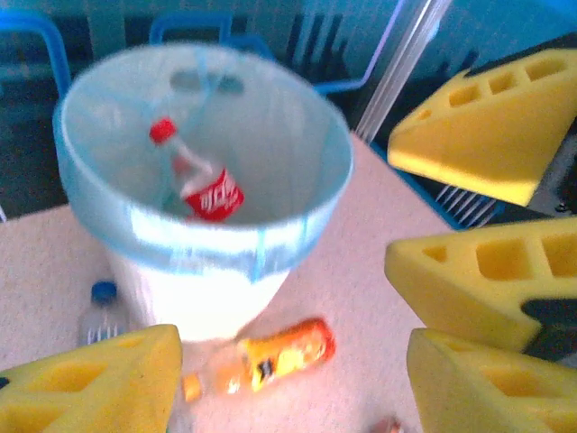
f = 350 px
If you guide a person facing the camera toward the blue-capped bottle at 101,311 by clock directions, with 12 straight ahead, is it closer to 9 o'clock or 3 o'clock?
3 o'clock
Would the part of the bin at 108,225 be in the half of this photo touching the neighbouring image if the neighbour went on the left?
yes
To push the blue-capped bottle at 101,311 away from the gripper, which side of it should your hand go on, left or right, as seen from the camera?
right
